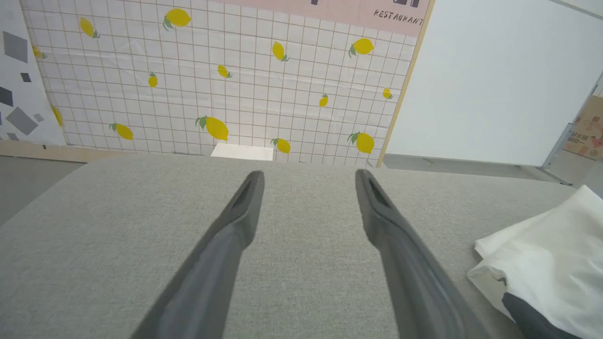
Operator: How far would I have to move to get from the point at x=96, y=318 to the lemon-patterned grid wall @ x=212, y=84 in a straight line?
Robot: roughly 76.3 cm
Operator: Estimate depth: the point at x=228, y=80.
Robot: roughly 80.8 cm
Operator: Compute the depth of the point at x=235, y=122 in camera coordinates.
Robot: roughly 88.5 cm
Operator: Work out how far the point at x=518, y=153 is from the camera's viewpoint.
Robot: roughly 127.2 cm
Operator: Is the lemon-patterned grid wall @ x=212, y=84 more than 50 cm from where the picture was taken?
Robot: yes
Operator: How far back from the lens is the point at x=373, y=227?
Robot: roughly 9.6 cm
Operator: So how far is the point at x=518, y=153 from the point at x=228, y=80?
Robot: roughly 157.9 cm
Operator: Report the point-to-point distance between the point at x=468, y=140 and the point at x=235, y=122.
Robot: roughly 117.3 cm
